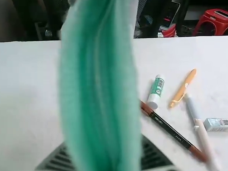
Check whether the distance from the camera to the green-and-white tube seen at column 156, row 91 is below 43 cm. yes
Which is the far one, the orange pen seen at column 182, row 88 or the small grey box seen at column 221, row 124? The orange pen, by depth.
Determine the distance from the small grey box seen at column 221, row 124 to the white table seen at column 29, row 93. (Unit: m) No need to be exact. Approximately 0.33 m.
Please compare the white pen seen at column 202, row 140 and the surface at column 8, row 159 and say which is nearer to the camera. The surface at column 8, row 159, I think.
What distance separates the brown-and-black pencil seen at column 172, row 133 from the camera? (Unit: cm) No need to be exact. About 26 cm from the camera.
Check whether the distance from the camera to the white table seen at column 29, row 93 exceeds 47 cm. no
